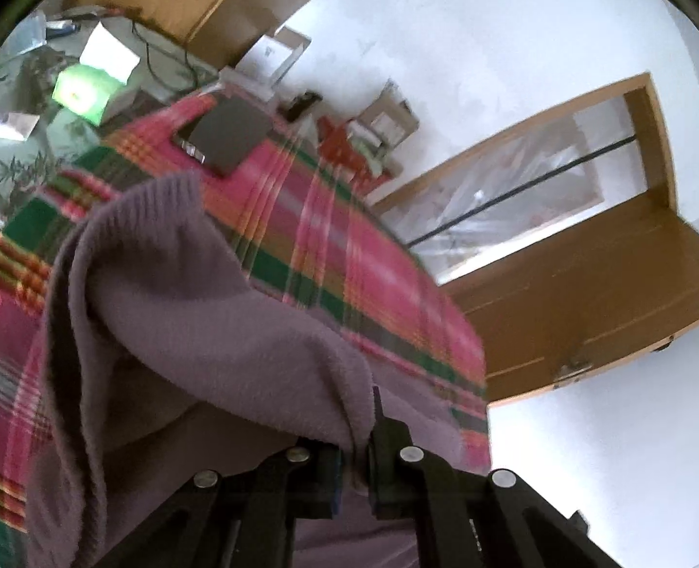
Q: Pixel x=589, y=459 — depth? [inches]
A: Looks like 32.2 inches.
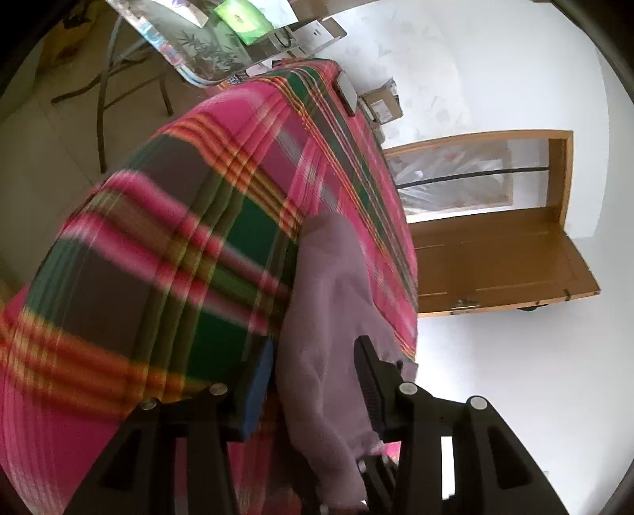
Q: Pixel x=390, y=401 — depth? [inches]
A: Looks like 3.0 inches.
